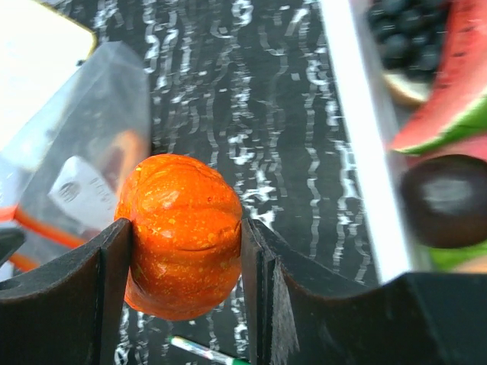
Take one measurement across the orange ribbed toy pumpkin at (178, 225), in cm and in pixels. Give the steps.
Real size ≈ 7.4 cm
Edge pixels: (178, 155), (178, 320)
Size in pixels = 320 - 155 = 165 px
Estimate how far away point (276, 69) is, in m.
0.409
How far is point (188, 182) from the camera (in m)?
0.140
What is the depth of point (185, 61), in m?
0.498
